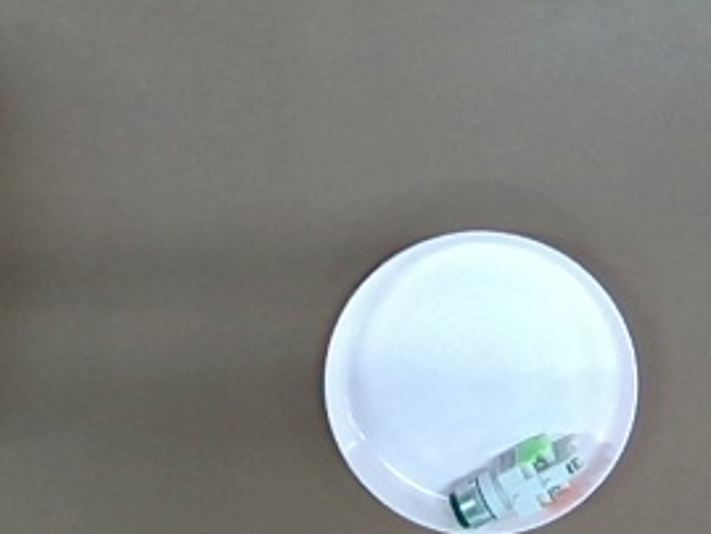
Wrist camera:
Operator: Where along the depth axis is the pink plate near (458, 352), counting from the camera?
A: 24.3in
B: 7.2in
C: 10.8in
D: 16.2in
Robot: A
Operator: I want to know how far pixel (376, 305) is from the pink plate near (458, 352).
A: 2.2in
B: 1.3in
Robot: A
Operator: Work out how far pixel (376, 305) is from the camera's viewpoint.
A: 24.3in
B: 46.5in
C: 89.2in
Robot: A
Operator: Camera distance of pixel (186, 302)?
A: 13.4in
B: 25.2in
Robot: B
Operator: I need to know: is pixel (656, 397) over 10in from the camera?
A: Yes
B: No
Robot: A
Operator: Please compute the straight-line distance between pixel (680, 167) and pixel (656, 397).
A: 5.5in
B: 2.5in
Robot: A
Operator: How far from the camera would you say pixel (680, 167) is?
A: 50.1in
B: 22.8in
Robot: B
